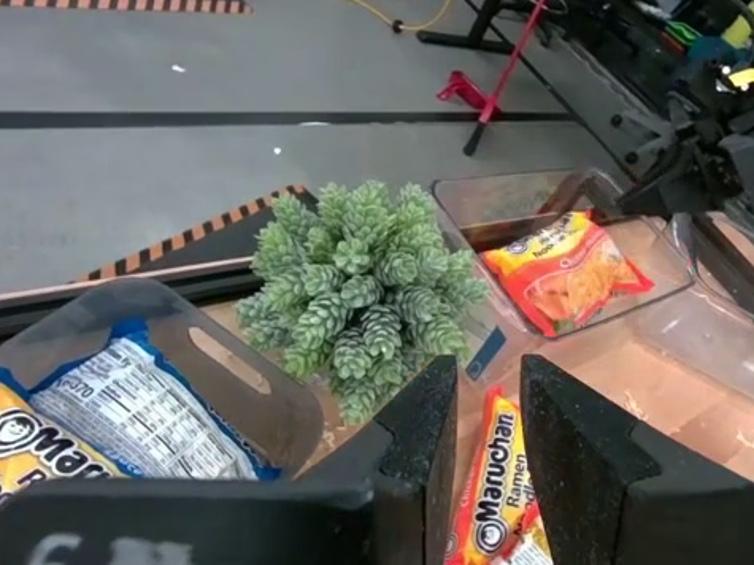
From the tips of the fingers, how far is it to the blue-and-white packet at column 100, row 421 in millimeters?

around 230 millimetres

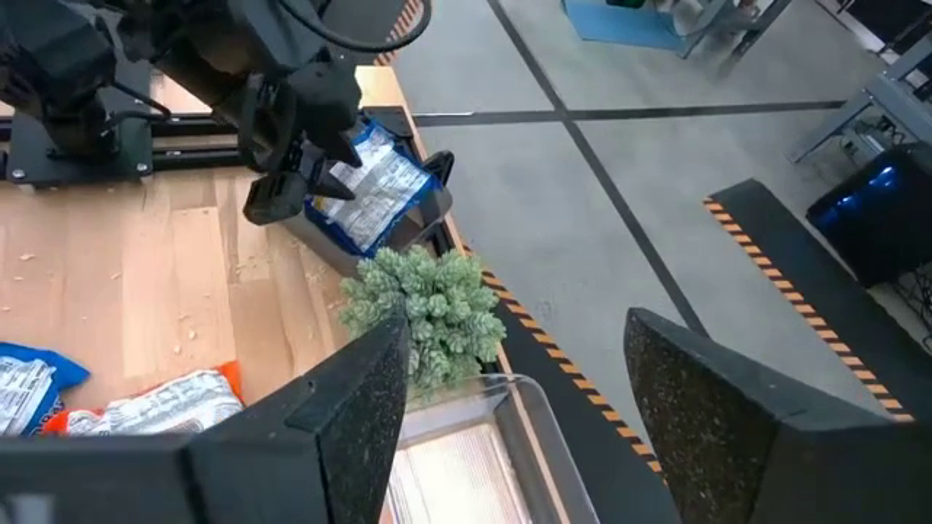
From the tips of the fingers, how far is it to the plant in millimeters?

around 297 millimetres

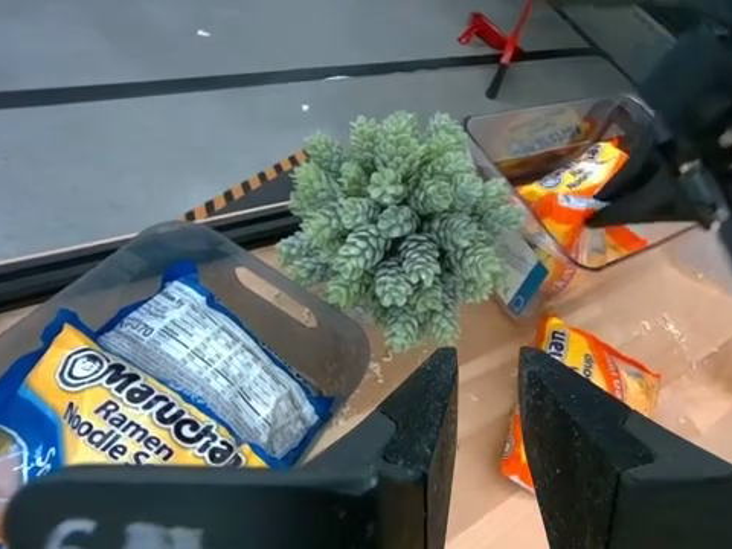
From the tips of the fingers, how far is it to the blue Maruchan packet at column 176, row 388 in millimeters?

around 198 millimetres

